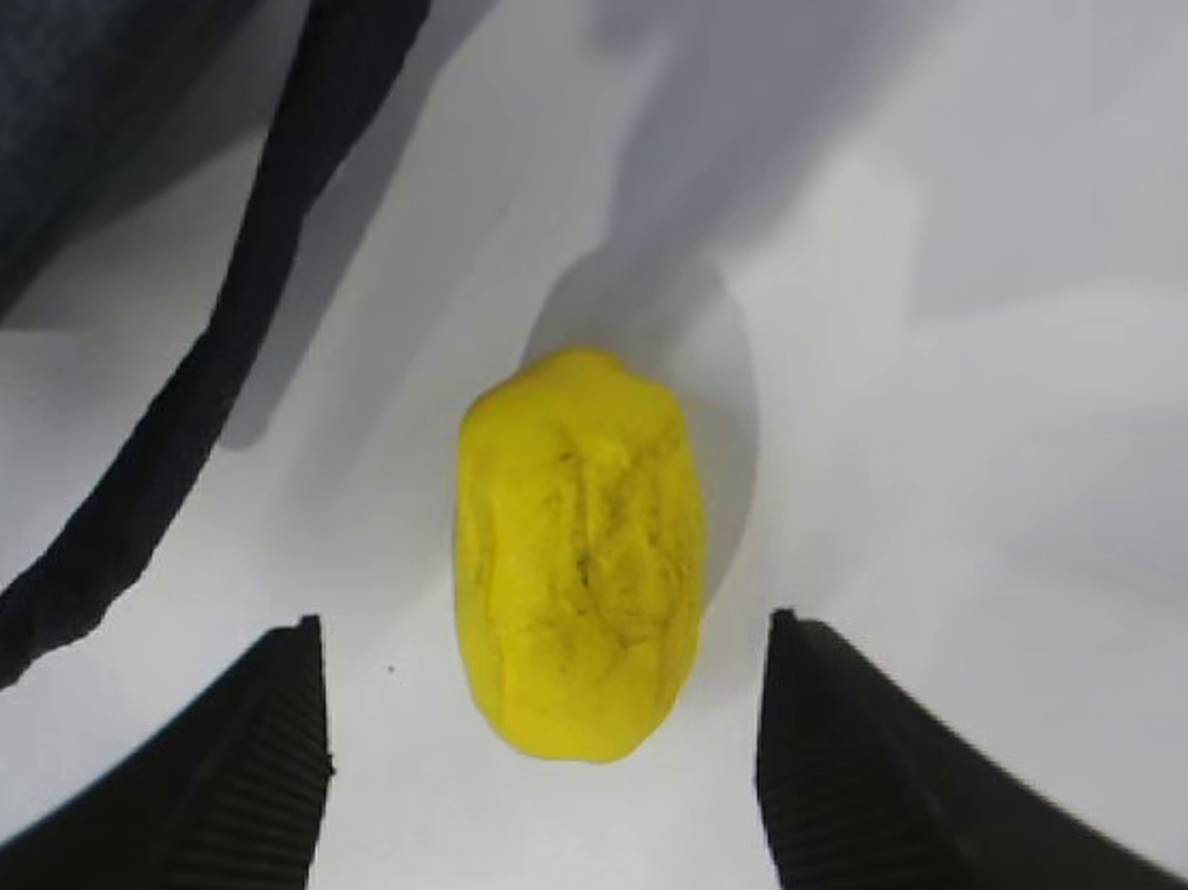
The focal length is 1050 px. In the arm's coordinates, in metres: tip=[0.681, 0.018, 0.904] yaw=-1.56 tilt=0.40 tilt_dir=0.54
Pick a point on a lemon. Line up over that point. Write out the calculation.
Lemon: pixel (580, 558)
Spot straight below the gripper: (595, 606)
Offset right in the picture ≈ -0.003 m
Offset up in the picture ≈ 0.008 m
Picture right, in the arm's axes = (cos(yaw), sin(yaw)) = (cos(-1.56), sin(-1.56)) = (0.011, -1.000)
Picture up, in the arm's axes = (-sin(yaw), cos(yaw)) = (1.000, 0.011)
Move = offset right × picture right + offset up × picture up = -0.003 × (0.011, -1.000) + 0.008 × (1.000, 0.011) = (0.008, 0.003) m
Goal = tip + move = (0.681, 0.018) + (0.008, 0.003) = (0.689, 0.021) m
Length of the move = √(0.008² + 0.003²) = 0.009 m
Lined up before the move (within 0.02 m)? 0.009 < 0.02, so yes
